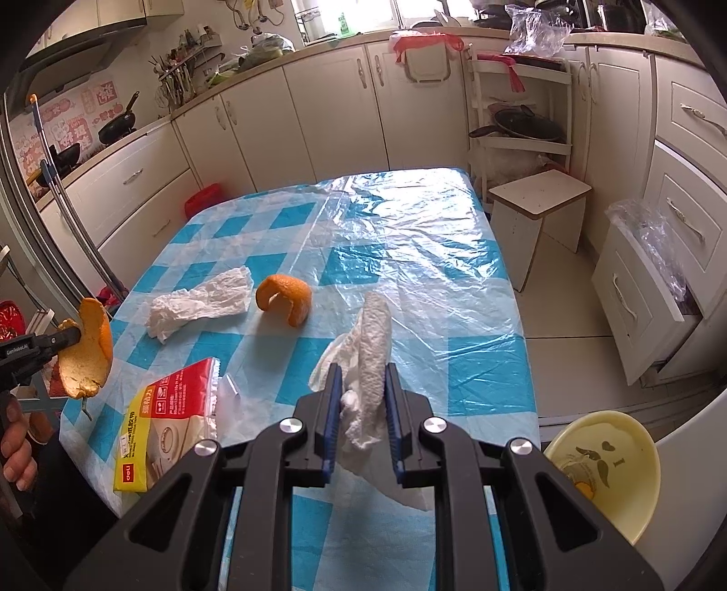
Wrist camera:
Work out how far the smaller orange peel @ (288, 294) is from the crumpled white tissue @ (370, 363). In millimetres, please. Just the number. Answer: 111
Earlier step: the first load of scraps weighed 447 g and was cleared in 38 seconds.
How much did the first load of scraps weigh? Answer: The first load of scraps weighed 447 g.
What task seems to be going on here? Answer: Rubbish such as used tissues and peel seems to be getting cleared off the table.
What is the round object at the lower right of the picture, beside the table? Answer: A pale yellow bucket
Work out how far the crumpled white tissue @ (370, 363) is from the camera's viewpoint. In millimetres, please. Just the number. Answer: 112
Checking: how far is the red-and-yellow packet @ (167, 423) from pixel (134, 200), in millimetres? Just the number. Answer: 1390
Guess how far the smaller orange peel @ (288, 294) is from the lens. In millimetres, please. Just the number. Answer: 200
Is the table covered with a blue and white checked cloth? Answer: Yes, the table has a blue and white checked cover.
